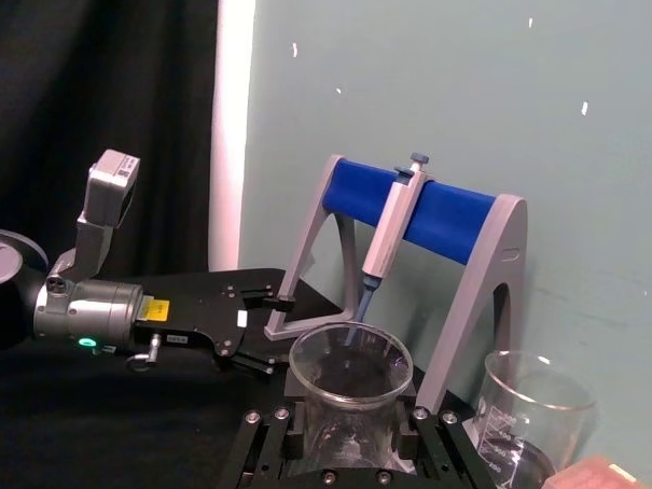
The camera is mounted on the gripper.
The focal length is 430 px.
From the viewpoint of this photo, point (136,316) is 14.6 in away.
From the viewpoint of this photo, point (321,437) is 5.9 in away.
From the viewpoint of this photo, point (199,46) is 38.3 in away.
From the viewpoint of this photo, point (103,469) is 14.5 in away.
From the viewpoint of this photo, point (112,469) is 14.5 in away.
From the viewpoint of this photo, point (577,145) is 16.1 in away.
